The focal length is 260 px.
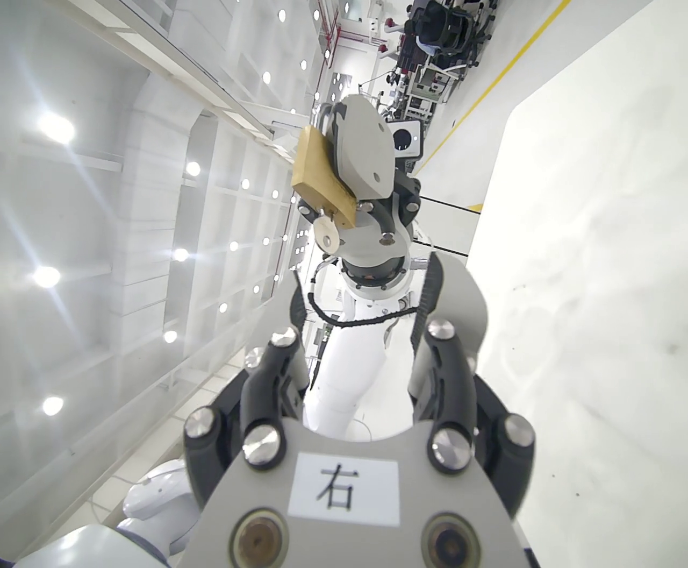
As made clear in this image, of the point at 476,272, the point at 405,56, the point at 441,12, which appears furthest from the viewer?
the point at 405,56

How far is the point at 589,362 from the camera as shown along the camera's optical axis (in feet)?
0.762

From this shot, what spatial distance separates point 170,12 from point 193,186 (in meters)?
2.007

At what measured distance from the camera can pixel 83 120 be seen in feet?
7.548

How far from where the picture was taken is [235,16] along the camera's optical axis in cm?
334.0

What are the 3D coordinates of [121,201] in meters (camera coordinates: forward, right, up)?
(2.879, -2.644, 0.780)

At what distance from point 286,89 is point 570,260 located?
5.970 metres

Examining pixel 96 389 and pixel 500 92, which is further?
pixel 96 389

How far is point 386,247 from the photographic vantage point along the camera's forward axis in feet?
0.636

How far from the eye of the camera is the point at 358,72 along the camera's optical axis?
564.8 cm

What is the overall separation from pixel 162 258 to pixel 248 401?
4.219 metres

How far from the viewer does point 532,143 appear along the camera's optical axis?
0.411 metres

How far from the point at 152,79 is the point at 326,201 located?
3.994 metres

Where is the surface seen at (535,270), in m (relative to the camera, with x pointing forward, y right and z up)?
(0.346, 0.260, -0.003)

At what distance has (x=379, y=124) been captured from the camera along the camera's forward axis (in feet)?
0.474

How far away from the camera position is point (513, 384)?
1.105ft

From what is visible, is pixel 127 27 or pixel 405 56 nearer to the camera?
pixel 127 27

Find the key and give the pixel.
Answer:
(325, 234)

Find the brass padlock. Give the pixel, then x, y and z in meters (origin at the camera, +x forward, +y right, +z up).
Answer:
(320,174), at (0.117, -0.011, 0.043)
